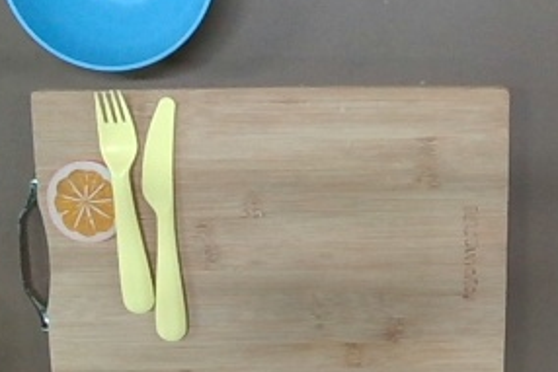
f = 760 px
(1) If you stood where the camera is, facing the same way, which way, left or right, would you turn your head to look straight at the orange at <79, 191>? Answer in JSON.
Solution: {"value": "left"}
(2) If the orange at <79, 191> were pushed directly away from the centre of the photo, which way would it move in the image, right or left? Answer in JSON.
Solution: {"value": "left"}
